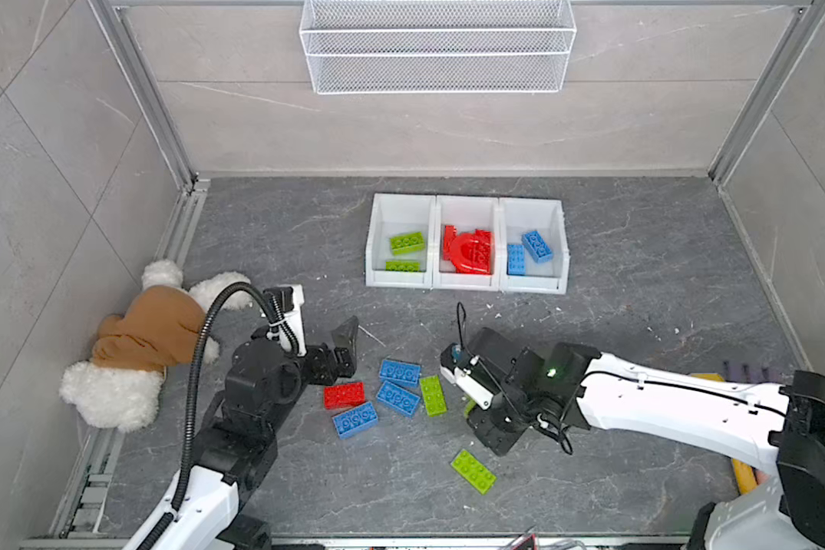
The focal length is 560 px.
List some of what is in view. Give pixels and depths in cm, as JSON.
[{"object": "red lego brick", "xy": [336, 395], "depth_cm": 89.4}, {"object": "blue lego brick", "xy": [516, 256], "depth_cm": 107.3}, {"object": "green lego brick", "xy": [402, 243], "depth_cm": 108.6}, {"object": "green lego brick", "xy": [475, 473], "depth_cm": 83.2}, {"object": "blue lego brick", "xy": [393, 396], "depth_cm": 89.9}, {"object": "blue lego brick", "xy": [348, 424], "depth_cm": 87.2}]
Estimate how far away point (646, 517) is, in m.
0.799
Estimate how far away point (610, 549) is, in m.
0.782
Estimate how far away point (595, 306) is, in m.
1.020
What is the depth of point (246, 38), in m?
1.015
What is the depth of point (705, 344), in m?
0.980
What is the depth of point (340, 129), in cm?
118.5
